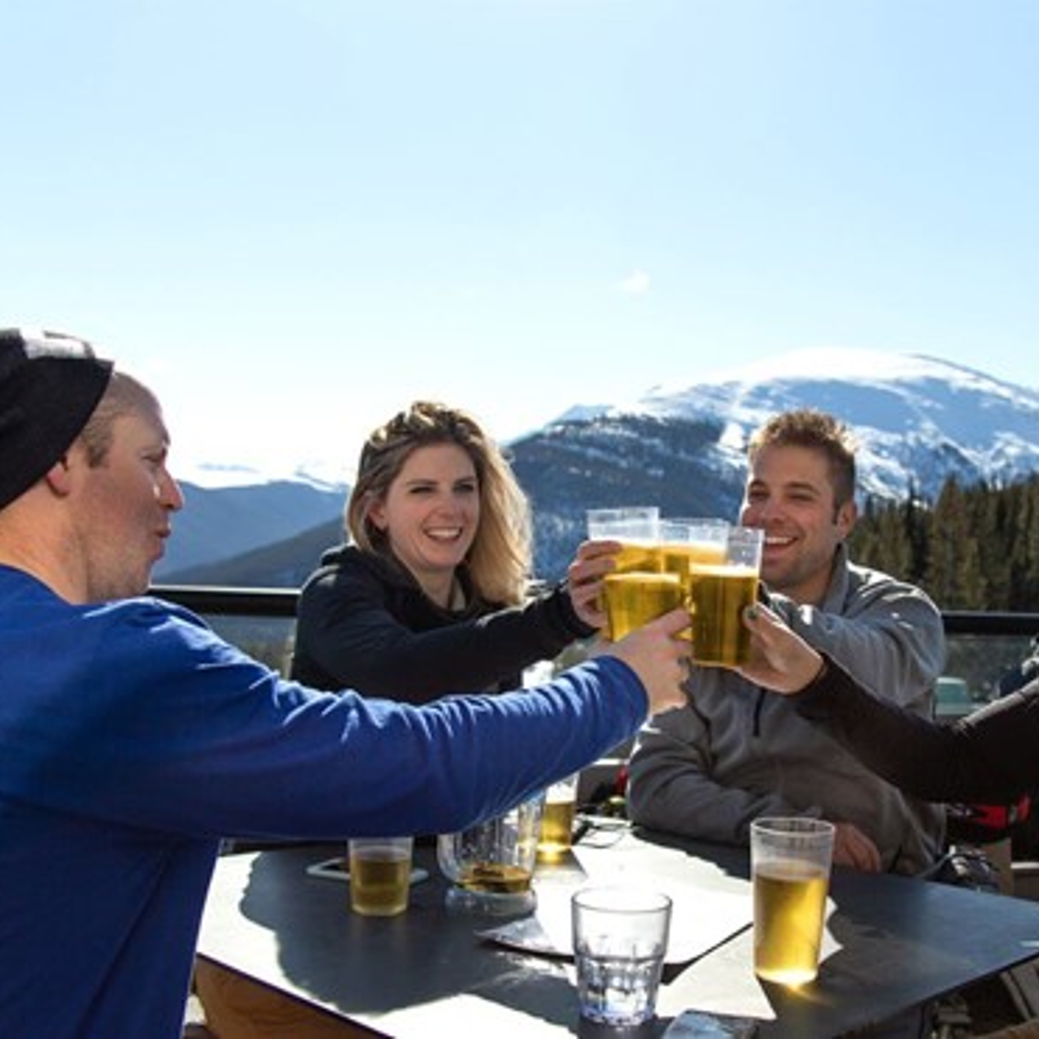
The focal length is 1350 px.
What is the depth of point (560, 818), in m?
2.496
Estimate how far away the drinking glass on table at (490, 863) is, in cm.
219.5
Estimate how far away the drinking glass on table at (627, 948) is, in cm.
162.6
